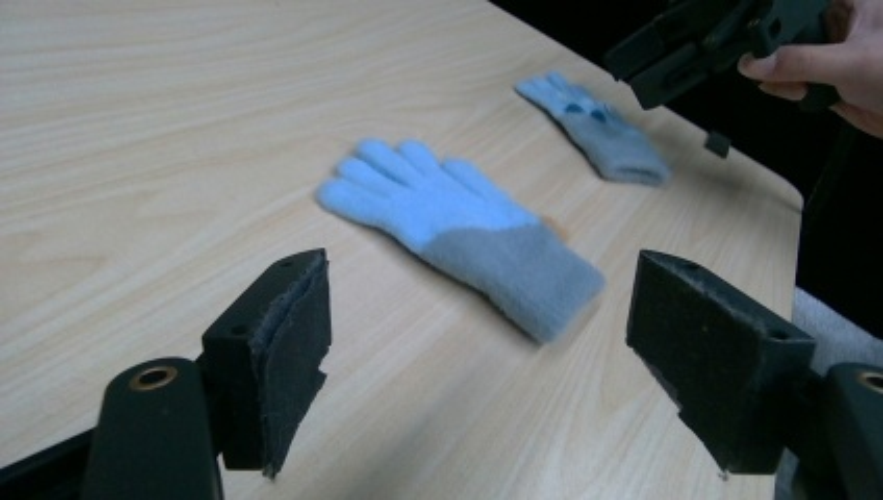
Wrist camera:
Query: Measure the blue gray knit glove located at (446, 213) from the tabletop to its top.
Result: It's 1.8 cm tall.
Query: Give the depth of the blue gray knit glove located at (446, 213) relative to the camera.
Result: About 20.8 cm from the camera.
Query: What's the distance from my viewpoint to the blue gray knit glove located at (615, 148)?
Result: Estimated at 30.5 cm.
